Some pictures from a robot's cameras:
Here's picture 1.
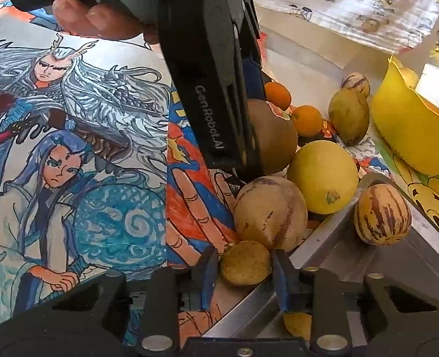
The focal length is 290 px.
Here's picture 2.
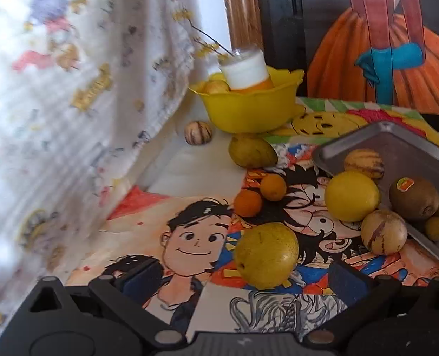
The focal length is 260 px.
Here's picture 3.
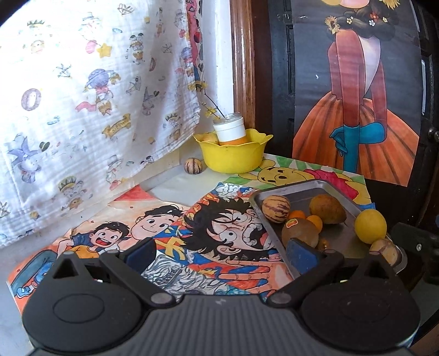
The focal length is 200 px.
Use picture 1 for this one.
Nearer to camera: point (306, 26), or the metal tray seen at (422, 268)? the metal tray seen at (422, 268)
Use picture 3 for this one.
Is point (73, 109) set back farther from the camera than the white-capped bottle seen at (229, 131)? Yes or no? no
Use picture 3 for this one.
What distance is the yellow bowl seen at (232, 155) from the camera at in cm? 49.9 cm
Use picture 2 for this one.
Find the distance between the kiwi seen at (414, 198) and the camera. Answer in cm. 21.7 cm
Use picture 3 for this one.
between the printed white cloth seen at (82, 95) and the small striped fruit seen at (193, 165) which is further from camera the small striped fruit
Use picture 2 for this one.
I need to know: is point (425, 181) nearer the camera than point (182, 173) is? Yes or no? yes
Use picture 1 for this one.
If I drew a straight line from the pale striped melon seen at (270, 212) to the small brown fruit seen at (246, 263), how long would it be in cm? 3.3 cm
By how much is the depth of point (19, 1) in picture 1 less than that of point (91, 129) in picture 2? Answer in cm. 10.2 cm
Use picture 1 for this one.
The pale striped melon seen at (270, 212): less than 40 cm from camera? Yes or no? yes
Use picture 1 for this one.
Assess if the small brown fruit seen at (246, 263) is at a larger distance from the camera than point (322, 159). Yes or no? no
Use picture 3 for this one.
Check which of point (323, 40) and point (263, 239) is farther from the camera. point (323, 40)
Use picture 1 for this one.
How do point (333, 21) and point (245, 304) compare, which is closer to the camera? point (245, 304)
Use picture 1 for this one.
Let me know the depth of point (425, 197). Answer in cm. 36.6 cm
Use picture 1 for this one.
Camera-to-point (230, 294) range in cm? 16.0 cm
